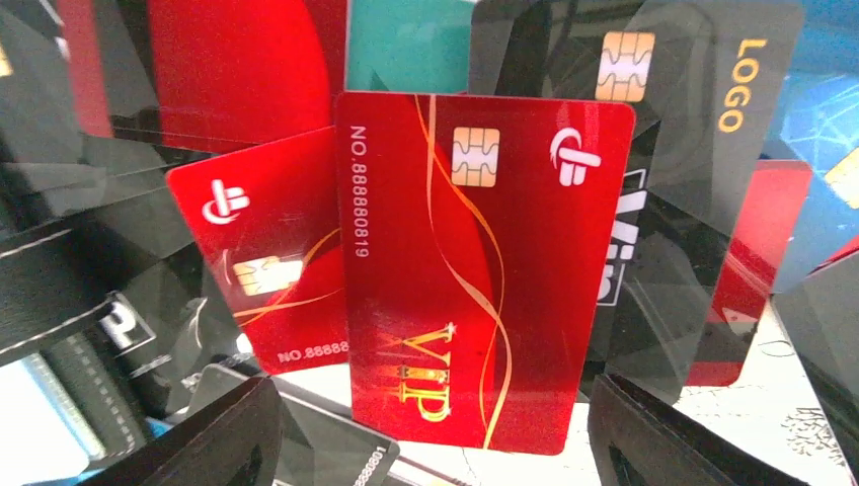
Input: Shove the red VIP card at (481, 177) toward the black VIP card at (687, 60): does it go right or left in this picture?
Output: right
Input: If you sort the red VIP card at (481, 177) and the black VIP card at (687, 60) by x ascending, which is at index 0, the red VIP card at (481, 177) or the black VIP card at (687, 60)?
Output: the red VIP card
Input: In a coordinate system for this image where y increases upward, would the red VIP card at (481, 177) get a lower y value than the black VIP card at (687, 60)?
Output: yes
